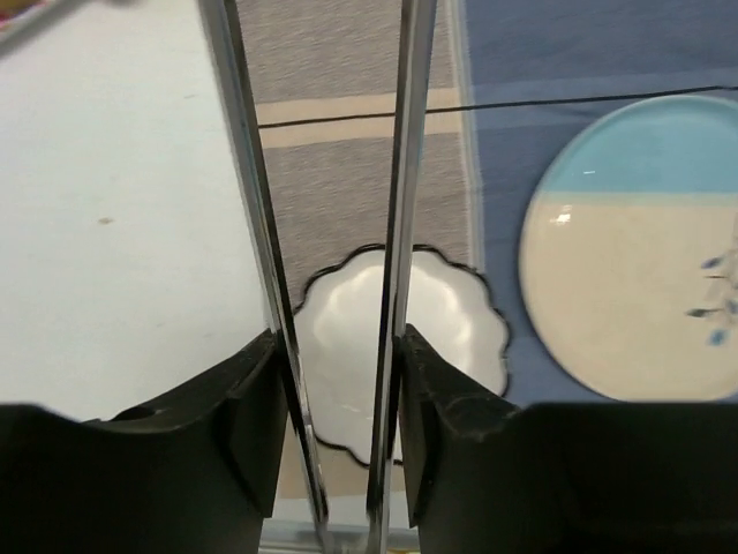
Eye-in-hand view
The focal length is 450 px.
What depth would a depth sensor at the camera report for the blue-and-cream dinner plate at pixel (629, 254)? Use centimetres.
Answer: 31
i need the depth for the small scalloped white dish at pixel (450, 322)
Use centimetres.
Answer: 31
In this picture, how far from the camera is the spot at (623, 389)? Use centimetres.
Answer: 31
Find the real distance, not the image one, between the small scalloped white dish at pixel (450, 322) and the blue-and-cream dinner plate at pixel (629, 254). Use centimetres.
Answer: 13
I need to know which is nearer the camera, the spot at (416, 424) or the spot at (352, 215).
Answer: spot at (416, 424)
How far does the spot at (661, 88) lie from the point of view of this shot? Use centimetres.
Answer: 30
